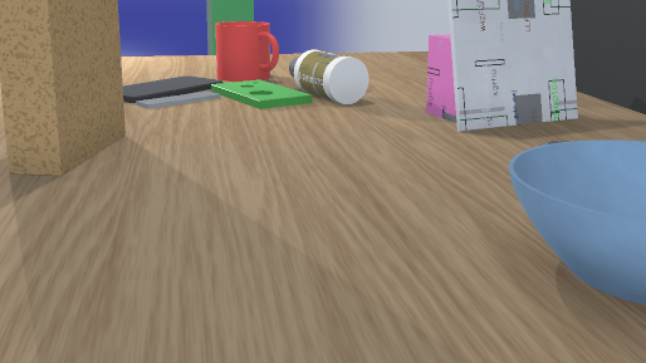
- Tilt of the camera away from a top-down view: 73 deg
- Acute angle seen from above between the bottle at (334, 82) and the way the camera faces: 30 deg
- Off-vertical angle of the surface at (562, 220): 23 deg
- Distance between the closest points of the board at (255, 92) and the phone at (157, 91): 0.5in
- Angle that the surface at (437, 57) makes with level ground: 90 deg
